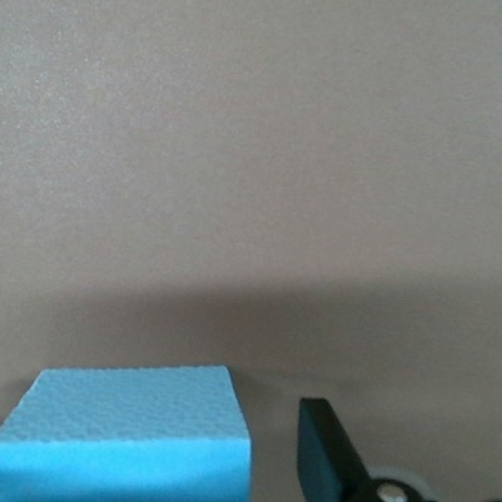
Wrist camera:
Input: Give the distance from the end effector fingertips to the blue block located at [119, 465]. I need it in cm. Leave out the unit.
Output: 4.4
